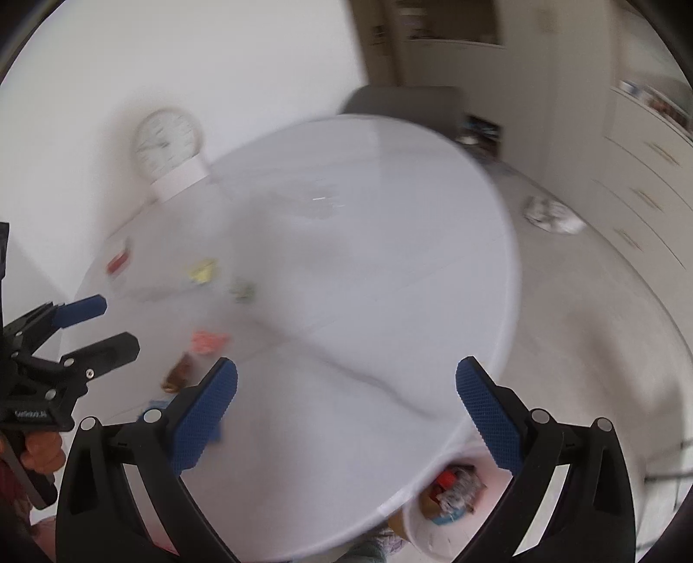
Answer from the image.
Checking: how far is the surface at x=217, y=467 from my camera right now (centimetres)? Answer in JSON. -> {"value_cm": 21.9}
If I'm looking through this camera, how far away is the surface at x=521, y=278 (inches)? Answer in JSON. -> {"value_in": 42.5}
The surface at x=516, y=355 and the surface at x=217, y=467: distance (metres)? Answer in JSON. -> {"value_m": 1.061}
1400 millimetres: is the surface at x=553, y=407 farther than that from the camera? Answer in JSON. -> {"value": false}
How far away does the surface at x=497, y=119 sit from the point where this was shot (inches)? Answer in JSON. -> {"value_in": 56.0}
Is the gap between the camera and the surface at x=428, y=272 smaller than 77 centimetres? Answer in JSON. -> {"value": true}
